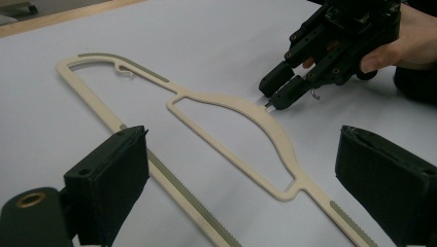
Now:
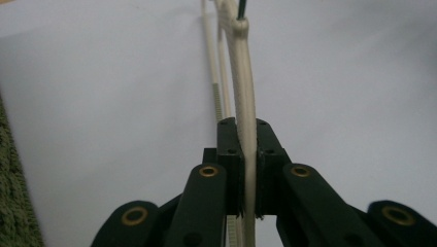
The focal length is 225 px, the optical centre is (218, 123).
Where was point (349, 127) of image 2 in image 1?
[306, 127]
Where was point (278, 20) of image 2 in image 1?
[225, 47]
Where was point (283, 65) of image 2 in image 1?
[235, 82]
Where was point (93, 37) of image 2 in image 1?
[37, 78]
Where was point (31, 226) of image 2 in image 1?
out of view
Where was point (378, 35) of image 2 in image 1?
hidden
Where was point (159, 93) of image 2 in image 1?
[112, 121]
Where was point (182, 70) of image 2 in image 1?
[136, 97]
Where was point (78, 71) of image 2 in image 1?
[18, 111]
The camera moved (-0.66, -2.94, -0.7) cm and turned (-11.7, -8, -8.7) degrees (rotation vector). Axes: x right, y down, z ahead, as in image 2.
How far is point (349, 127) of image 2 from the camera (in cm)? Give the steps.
In image 1: (306, 127)
Lens distortion: small
Corrected for the turn = (306, 127) rotated by (11.7, 8, 8.7) degrees = (348, 96)
Disparity in y = 96 − 127 = -31 px
Pixels from centre = 96 − 123 = -27 px
Depth = (focal length × move down − pixels from centre × move ahead) / disparity = (225 × (-2.94) − (-27) × (-0.7)) / (-31) = (-661.5 − 18.9) / (-31) = -680.4 / (-31) = 21.9 cm
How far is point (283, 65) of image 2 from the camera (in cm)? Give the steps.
In image 1: (235, 82)
Lens distortion: small
Corrected for the turn = (235, 82) rotated by (11.7, 8, 8.7) degrees = (279, 36)
Disparity in y = 36 − 65 = -29 px
Pixels from centre = 36 − 123 = -87 px
Depth = (focal length × move down − pixels from centre × move ahead) / disparity = (225 × (-2.94) − (-87) × (-0.7)) / (-29) = (-661.5 − 60.9) / (-29) = -722.4 / (-29) = 24.9 cm
